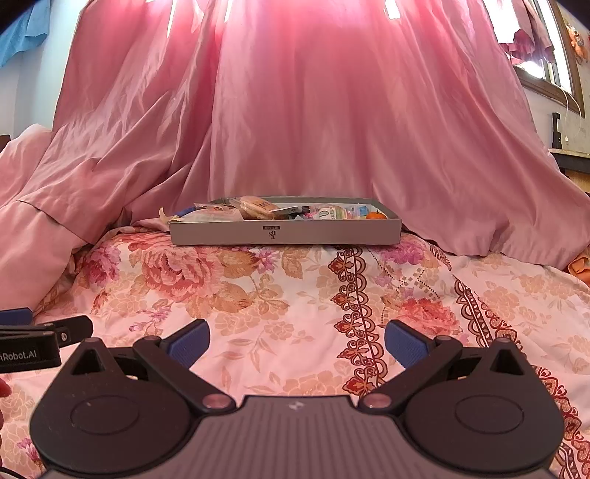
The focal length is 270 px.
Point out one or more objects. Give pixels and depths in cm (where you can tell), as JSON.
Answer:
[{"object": "pink curtain", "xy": [332, 111], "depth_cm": 54.9}, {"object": "shallow grey box", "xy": [284, 232], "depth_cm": 36.4}, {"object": "window ledge", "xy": [568, 151]}, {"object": "floral bedspread", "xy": [295, 295], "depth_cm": 36.5}, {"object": "small orange fruit", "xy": [375, 215]}]

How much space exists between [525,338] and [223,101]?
2.224 ft

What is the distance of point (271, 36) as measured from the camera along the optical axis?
17.77 inches

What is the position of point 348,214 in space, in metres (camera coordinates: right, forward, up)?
(0.072, 0.379, 0.058)

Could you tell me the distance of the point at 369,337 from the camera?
0.291 metres

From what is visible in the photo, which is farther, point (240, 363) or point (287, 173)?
point (287, 173)

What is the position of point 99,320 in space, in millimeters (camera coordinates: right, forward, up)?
(-277, 301, -90)

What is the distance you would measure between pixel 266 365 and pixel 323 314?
0.104 metres

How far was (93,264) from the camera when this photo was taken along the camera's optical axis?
391 millimetres

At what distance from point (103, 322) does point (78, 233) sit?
0.621 feet

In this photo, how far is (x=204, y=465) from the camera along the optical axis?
3.6 cm

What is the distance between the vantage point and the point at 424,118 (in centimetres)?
51.4

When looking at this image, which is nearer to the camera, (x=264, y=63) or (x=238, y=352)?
(x=238, y=352)

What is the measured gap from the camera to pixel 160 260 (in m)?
0.388

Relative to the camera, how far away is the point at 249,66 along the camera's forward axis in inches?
18.67

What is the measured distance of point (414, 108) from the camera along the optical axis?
0.526 meters

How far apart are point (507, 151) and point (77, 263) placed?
36.52 inches

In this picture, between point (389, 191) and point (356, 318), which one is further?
point (389, 191)
